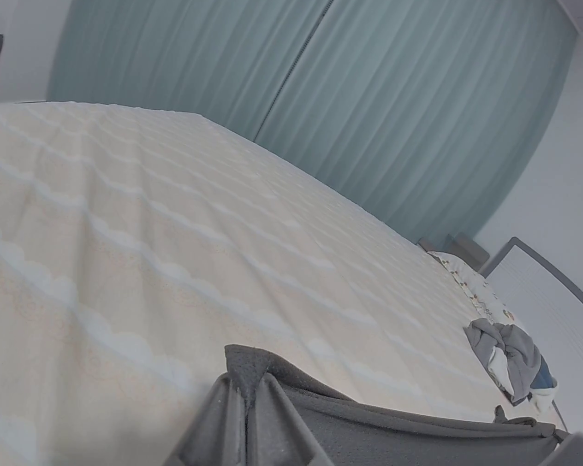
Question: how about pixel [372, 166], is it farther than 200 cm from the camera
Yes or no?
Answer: No

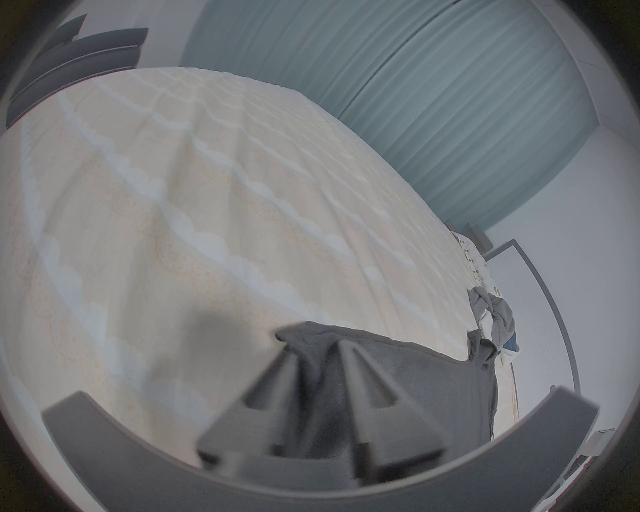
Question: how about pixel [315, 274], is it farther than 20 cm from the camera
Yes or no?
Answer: No

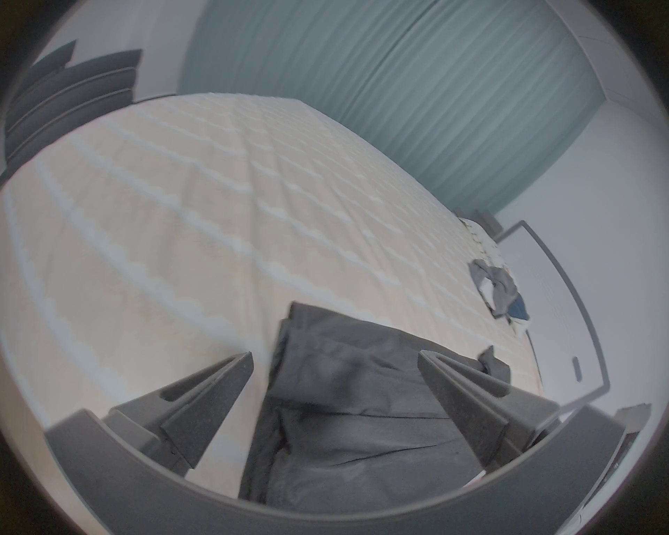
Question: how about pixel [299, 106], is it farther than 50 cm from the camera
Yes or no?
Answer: Yes

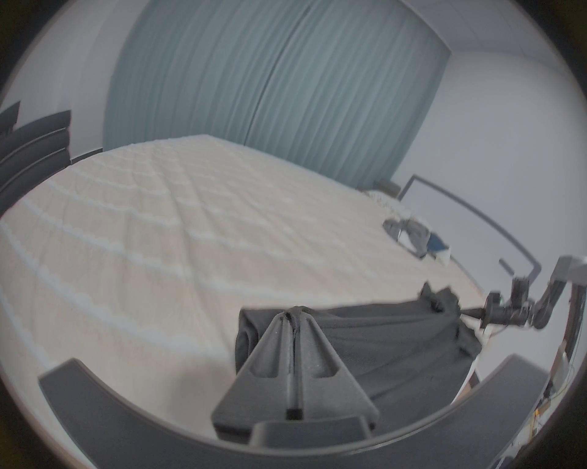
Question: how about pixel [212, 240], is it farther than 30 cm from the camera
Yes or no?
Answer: No

